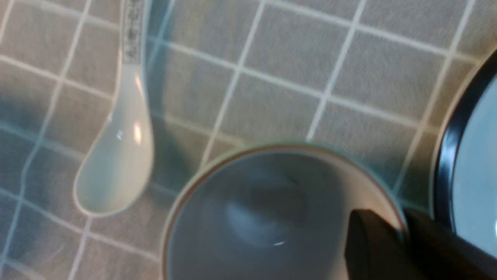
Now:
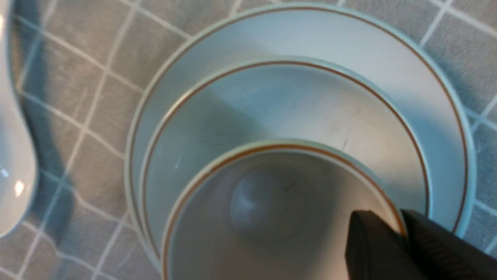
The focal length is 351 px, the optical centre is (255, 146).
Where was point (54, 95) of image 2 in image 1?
out of view
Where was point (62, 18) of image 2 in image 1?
out of view
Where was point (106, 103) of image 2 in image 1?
out of view
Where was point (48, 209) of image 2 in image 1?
out of view
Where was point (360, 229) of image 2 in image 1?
on the gripper
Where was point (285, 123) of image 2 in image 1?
out of view
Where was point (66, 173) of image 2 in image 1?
out of view
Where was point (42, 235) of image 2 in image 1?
out of view
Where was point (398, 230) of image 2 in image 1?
on the gripper
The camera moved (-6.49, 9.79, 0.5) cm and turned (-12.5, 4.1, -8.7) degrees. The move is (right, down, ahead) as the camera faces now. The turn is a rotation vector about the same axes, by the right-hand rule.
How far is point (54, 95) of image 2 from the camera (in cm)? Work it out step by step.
In image 1: out of view, so can't triangulate
Estimated depth ≈ 21.8 cm
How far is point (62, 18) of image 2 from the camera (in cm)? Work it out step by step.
In image 1: out of view, so can't triangulate
Estimated depth ≈ 20.8 cm
